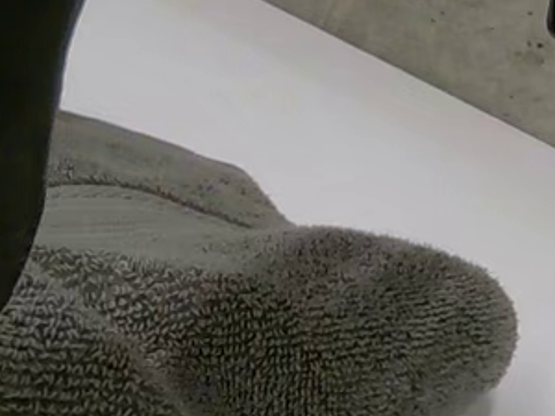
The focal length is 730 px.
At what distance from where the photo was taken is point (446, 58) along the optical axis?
27.33 inches

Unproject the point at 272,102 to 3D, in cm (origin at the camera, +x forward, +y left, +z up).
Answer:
(51.6, 0.2, 7.3)

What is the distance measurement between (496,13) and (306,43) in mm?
177

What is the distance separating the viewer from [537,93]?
2.160 feet

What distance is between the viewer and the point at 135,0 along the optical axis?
0.601m

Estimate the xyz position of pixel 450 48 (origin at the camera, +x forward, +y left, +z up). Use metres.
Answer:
(0.690, -0.166, 0.152)

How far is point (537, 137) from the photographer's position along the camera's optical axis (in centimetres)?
66.6

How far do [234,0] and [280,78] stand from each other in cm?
20.1

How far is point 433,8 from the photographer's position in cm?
68.8

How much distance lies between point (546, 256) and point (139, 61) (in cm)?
29.6

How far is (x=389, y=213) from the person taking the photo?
17.39 inches

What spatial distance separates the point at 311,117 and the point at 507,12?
25.7cm

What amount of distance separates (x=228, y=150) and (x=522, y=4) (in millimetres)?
355

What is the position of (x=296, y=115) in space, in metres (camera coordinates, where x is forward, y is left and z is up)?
(0.512, -0.015, 0.064)

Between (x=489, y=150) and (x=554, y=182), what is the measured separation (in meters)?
0.059

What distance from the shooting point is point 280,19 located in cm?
71.5

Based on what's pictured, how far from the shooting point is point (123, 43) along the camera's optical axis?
0.514 meters

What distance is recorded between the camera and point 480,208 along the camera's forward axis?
1.605 feet
